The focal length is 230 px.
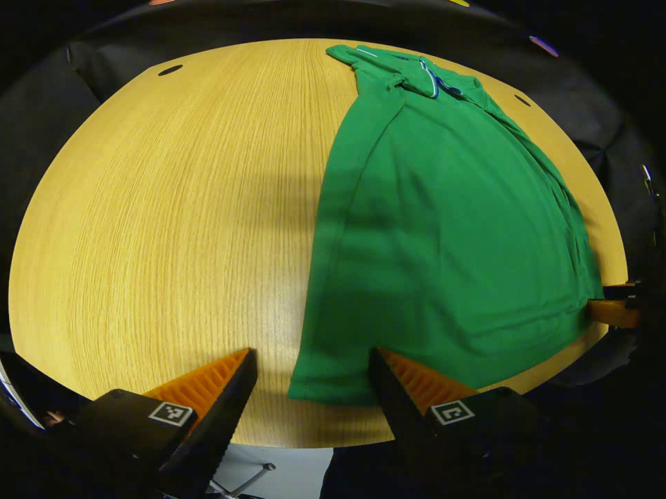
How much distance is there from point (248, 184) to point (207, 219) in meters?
0.038

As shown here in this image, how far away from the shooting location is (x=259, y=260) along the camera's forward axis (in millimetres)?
125

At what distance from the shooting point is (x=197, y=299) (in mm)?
116

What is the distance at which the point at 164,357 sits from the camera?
0.104 metres

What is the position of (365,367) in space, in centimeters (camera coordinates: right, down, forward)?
(2.1, 8.3, 11.9)

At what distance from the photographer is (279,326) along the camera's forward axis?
0.388ft

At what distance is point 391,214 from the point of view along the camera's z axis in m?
0.140

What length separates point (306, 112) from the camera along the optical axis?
154 millimetres

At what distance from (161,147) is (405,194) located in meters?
0.220

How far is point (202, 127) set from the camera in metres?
0.147

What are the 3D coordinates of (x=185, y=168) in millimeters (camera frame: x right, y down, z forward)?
(-115, -74, 136)

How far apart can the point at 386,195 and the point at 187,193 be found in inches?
5.55

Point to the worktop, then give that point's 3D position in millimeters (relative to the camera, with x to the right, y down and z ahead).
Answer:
(159, 228), at (-124, -18, 124)

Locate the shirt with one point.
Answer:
[451,249]

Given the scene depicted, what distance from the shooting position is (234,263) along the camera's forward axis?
0.403 ft

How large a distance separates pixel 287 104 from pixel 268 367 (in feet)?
0.758
